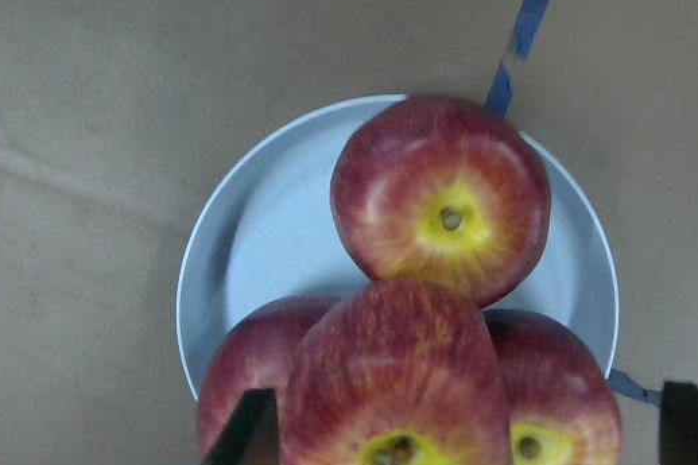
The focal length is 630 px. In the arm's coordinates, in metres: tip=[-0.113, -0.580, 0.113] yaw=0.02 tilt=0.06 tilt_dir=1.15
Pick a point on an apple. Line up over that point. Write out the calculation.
Apple: at (396, 388)
Spot straight below the gripper: (465, 399)
Error right in the image ≈ -0.017 m
Error up in the image ≈ 0.006 m
Image right, in the arm's axes = (cos(yaw), sin(yaw)) = (cos(0.02), sin(0.02)) = (1.000, 0.020)
Image up, in the arm's axes = (-sin(yaw), cos(yaw)) = (-0.020, 1.000)
Move = error right × image right + error up × image up = -0.017 × (1.000, 0.020) + 0.006 × (-0.020, 1.000) = (-0.017, 0.006) m
Target = tip + move = (-0.113, -0.580) + (-0.017, 0.006) = (-0.130, -0.574) m
Distance to move = √((-0.017)² + 0.006²) = 0.018 m
Lined up already (within 0.02 m)? 0.018 < 0.02, so yes
